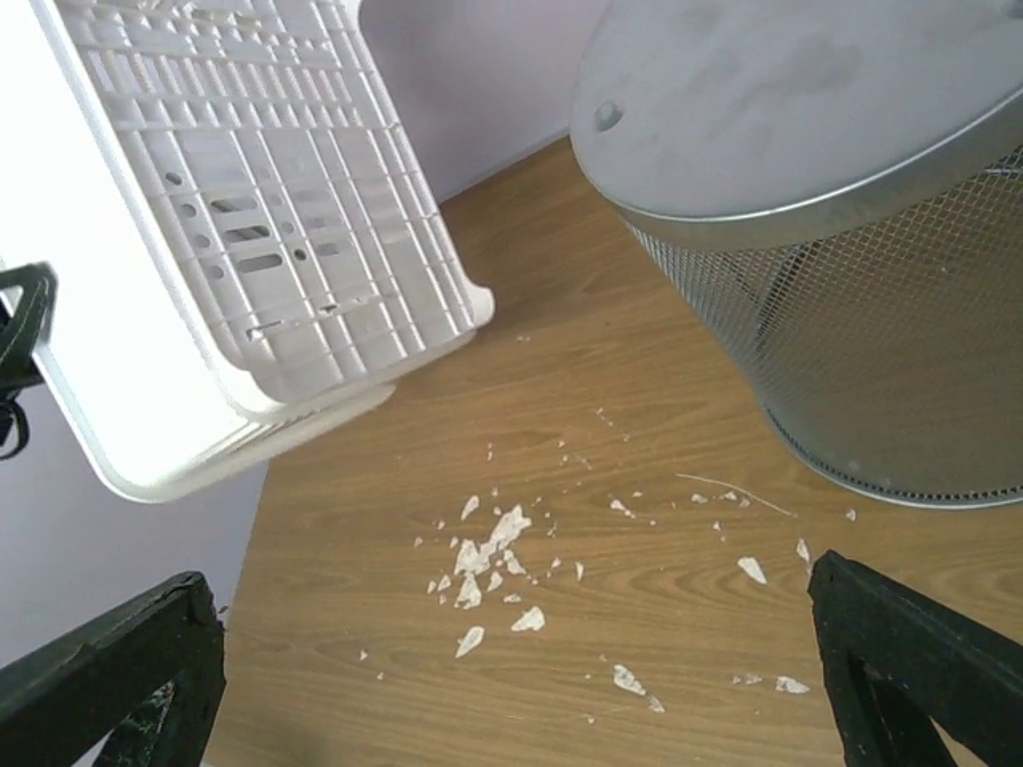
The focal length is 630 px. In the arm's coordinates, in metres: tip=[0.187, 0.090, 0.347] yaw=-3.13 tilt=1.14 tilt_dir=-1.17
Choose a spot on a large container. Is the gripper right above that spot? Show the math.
Large container: pixel (811, 160)
Where the gripper would land: (933, 705)
Error right in the image ≈ 0.052 m (as if seen from straight overhead; perspective puts the point's pixel left of the landing spot)
Error up in the image ≈ 0.122 m
Image right, in the arm's axes = (cos(yaw), sin(yaw)) = (cos(-3.13), sin(-3.13)) = (-1.000, -0.012)
Image up, in the arm's axes = (-sin(yaw), cos(yaw)) = (0.012, -1.000)
Move = error right × image right + error up × image up = 0.052 × (-1.000, -0.012) + 0.122 × (0.012, -1.000) = (-0.051, -0.123) m
Goal = tip + move = (0.187, 0.090) + (-0.051, -0.123) = (0.136, -0.033) m
Distance to move = √((-0.051)² + (-0.123)²) = 0.133 m
Lined up (within 0.02 m)? 0.133 ≥ 0.02, so no
